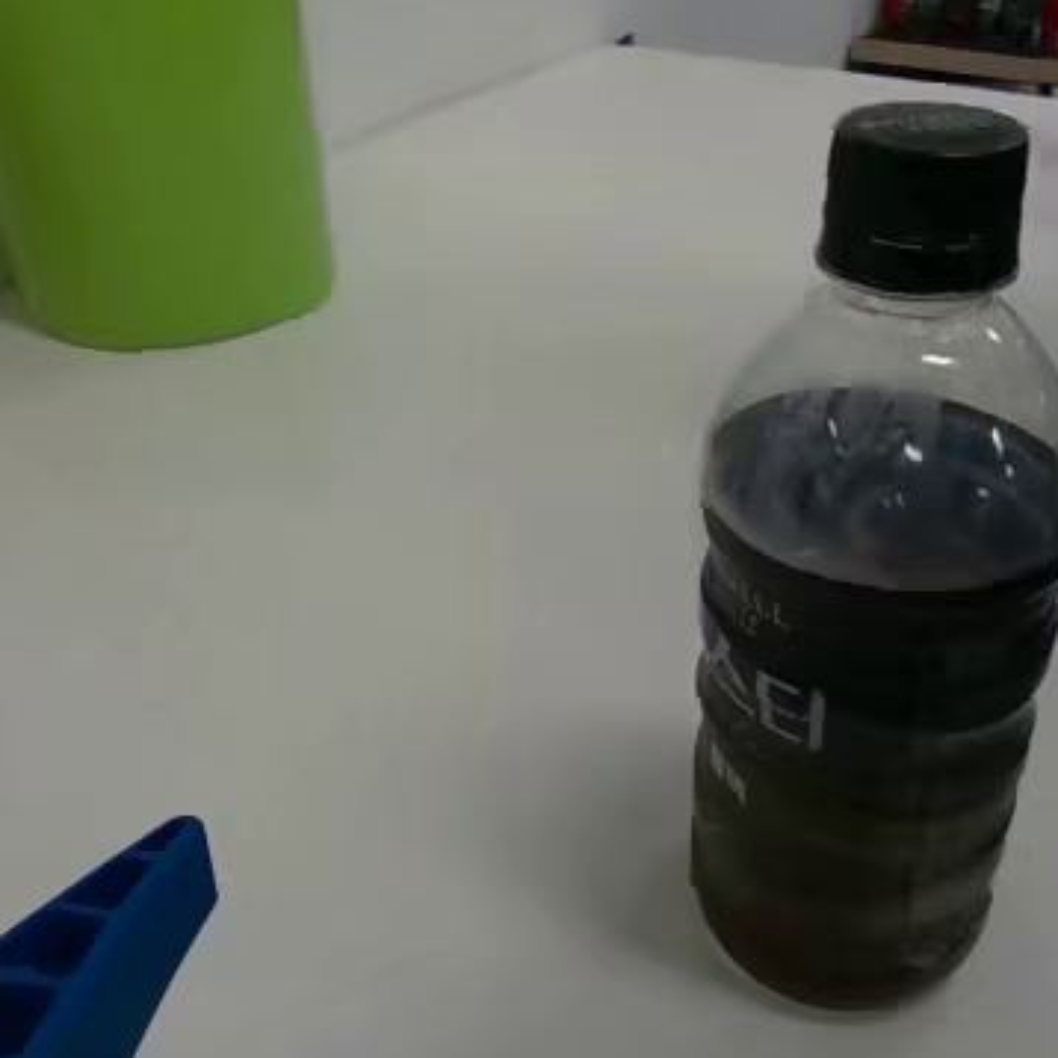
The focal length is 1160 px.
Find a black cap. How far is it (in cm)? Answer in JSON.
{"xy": [899, 196], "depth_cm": 17.2}
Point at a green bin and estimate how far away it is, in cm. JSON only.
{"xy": [131, 84], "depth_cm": 46.7}
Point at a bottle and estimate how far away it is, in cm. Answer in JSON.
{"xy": [891, 524], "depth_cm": 18.6}
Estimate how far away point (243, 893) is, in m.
0.282
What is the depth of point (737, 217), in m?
0.677
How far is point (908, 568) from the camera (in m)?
0.187
